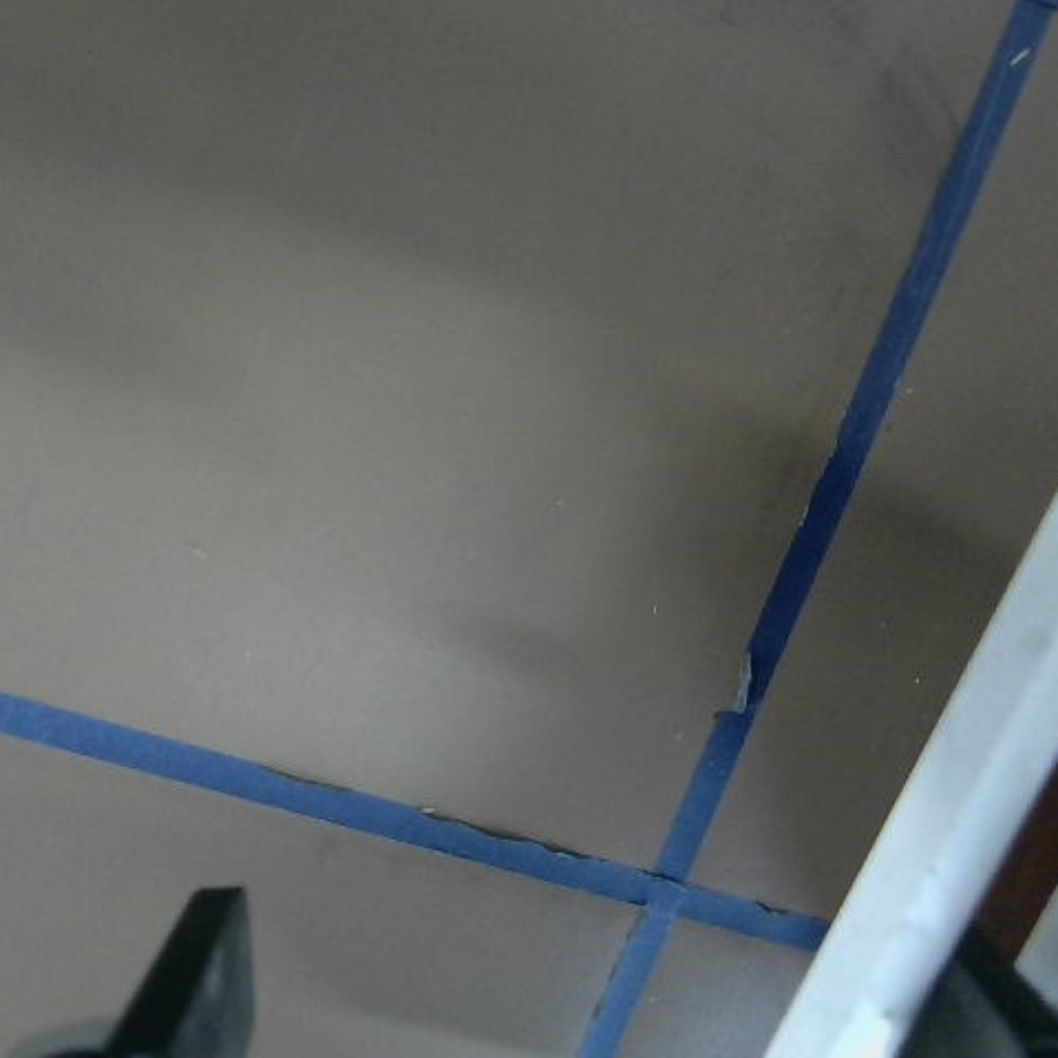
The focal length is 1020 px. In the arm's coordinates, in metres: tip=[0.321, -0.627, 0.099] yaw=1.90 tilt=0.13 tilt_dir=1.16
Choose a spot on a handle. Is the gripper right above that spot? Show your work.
Handle: at (1025, 727)
Going straight down, the gripper lands at: (488, 690)
Error right in the picture ~ 0.046 m
Error up in the picture ~ 0.045 m (as if seen from straight overhead; perspective puts the point's pixel below the landing spot)
Picture right, in the arm's axes = (cos(yaw), sin(yaw)) = (cos(1.90), sin(1.90)) = (-0.323, 0.946)
Picture up, in the arm's axes = (-sin(yaw), cos(yaw)) = (-0.946, -0.323)
Move = error right * picture right + error up * picture up = 0.046 * (-0.323, 0.946) + 0.045 * (-0.946, -0.323) = (-0.057, 0.029) m
Goal = tip + move = (0.321, -0.627) + (-0.057, 0.029) = (0.264, -0.598) m
Distance to move = sqrt((-0.057)**2 + 0.029**2) = 0.064 m
Lined up (within 0.02 m)? 0.064 >= 0.02, so no
